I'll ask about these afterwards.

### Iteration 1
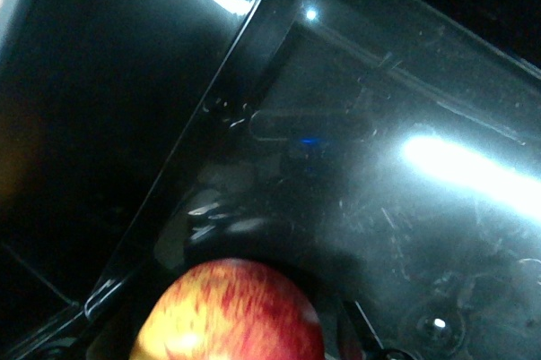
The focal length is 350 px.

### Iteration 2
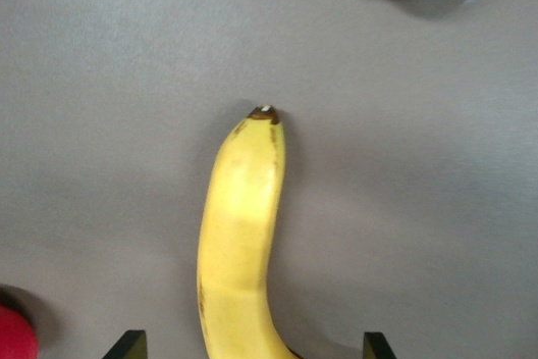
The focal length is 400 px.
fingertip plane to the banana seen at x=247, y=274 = 1.4 in.
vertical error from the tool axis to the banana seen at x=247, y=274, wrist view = Up: 1.0 in.

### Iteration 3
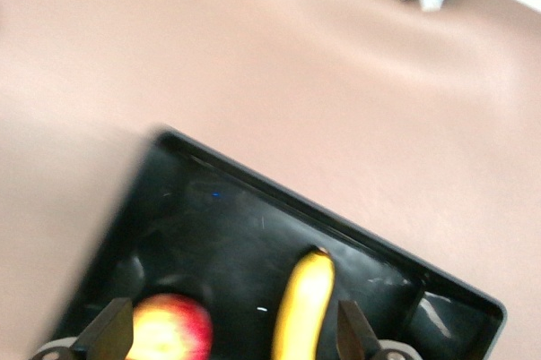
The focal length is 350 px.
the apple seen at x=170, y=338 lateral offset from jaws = Left: 2.5 in.
